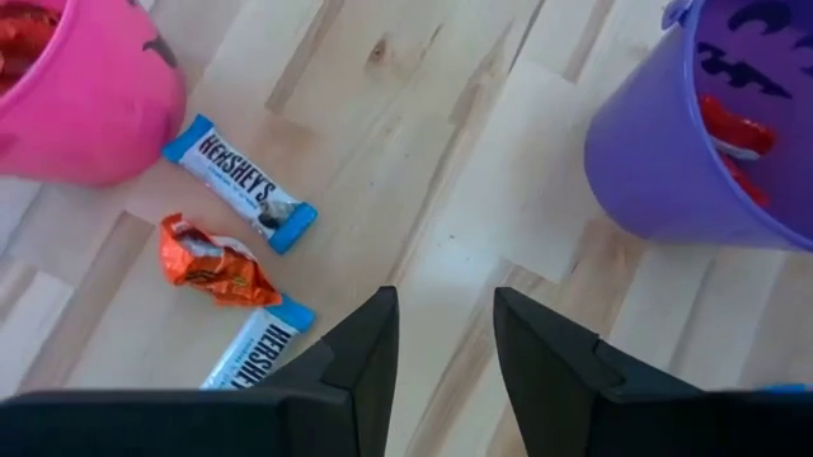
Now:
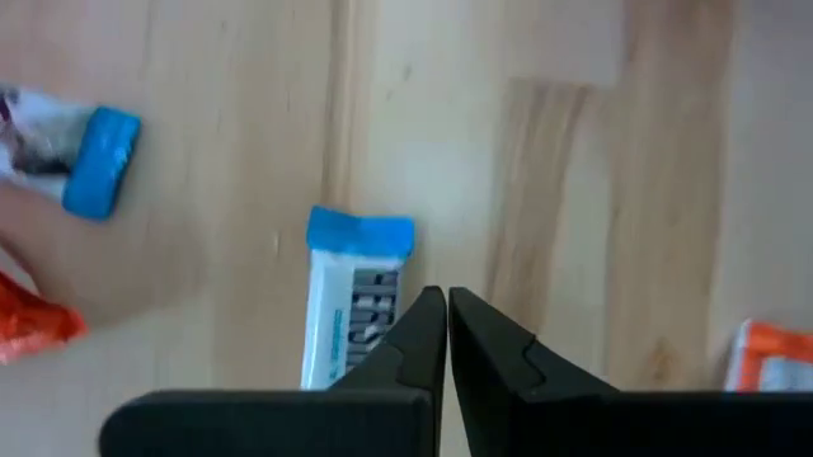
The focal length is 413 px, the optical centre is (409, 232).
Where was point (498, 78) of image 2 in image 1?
[497, 256]
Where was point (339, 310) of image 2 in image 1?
hidden
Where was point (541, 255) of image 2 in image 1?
[485, 356]
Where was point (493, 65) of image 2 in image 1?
[497, 248]
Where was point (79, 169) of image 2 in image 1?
[282, 227]
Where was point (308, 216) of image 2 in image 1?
[375, 288]
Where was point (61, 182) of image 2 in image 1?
[273, 231]
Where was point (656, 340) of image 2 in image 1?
hidden
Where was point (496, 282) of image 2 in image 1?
[456, 360]
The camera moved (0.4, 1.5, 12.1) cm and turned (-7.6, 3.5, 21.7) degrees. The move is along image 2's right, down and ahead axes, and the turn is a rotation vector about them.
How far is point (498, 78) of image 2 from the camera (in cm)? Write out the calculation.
In image 1: (497, 256)
Lens distortion: small
Without the rotation = (497, 256) rotated by (7.6, -3.5, -21.7) degrees = (464, 173)
Disparity in y = 173 - 78 = 95 px
Pixels from centre = 173 - 232 = -59 px
Depth = (focal length · move down - pixels from centre · move ahead) / disparity = (413 · 1.5 - (-59) · 12.1) / 95 = (619.5 - (-713.9)) / 95 = 1333.4 / 95 = 14.0 cm
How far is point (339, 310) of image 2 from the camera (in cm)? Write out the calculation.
In image 1: hidden, so can't triangulate
Estimated depth ≈ 12.6 cm
